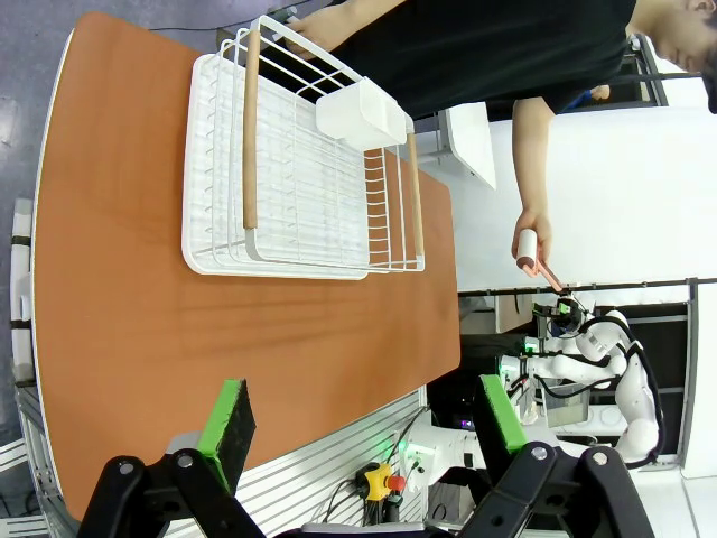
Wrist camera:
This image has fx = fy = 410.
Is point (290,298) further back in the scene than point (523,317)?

no

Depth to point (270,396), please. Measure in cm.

around 55.3 cm

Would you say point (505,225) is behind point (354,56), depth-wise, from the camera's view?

yes

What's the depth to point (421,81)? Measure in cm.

around 72.0 cm

